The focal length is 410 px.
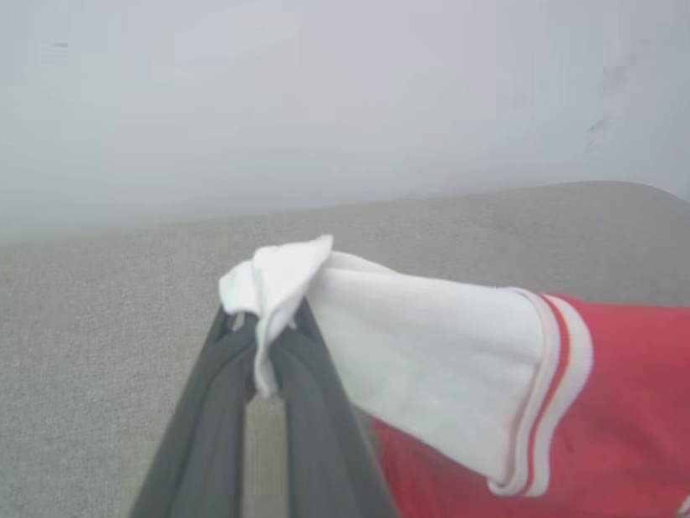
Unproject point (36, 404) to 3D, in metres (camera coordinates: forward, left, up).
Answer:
(0.258, 0.217, -0.104)

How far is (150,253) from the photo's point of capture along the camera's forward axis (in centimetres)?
40.1

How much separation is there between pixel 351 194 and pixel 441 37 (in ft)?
0.853

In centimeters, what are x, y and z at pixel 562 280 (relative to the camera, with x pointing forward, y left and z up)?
(43.9, -21.3, -2.1)

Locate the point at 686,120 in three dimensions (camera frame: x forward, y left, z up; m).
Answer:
(0.874, -0.669, 0.272)

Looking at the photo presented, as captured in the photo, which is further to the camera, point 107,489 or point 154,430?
point 154,430

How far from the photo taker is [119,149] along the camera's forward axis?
506mm

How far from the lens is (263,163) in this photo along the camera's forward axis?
1.959 ft

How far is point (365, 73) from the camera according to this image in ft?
1.881

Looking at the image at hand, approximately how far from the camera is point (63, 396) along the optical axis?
0.266 m

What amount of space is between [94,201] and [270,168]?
0.260m

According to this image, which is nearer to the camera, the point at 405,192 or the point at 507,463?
the point at 507,463

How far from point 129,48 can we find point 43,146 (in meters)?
0.171

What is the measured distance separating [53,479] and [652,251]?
2.010 feet

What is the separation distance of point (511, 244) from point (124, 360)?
1.330 ft

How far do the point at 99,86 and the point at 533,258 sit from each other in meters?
0.537

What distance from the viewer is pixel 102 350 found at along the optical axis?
0.299m

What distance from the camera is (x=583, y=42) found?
67.1 centimetres

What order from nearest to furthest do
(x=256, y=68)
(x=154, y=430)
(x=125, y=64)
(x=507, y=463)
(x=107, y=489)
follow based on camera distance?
(x=507, y=463), (x=107, y=489), (x=154, y=430), (x=125, y=64), (x=256, y=68)

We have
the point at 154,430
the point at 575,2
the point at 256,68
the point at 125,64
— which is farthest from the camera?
the point at 575,2

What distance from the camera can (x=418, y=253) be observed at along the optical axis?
44.4cm

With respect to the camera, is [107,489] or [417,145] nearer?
[107,489]

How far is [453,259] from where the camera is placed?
0.444 meters
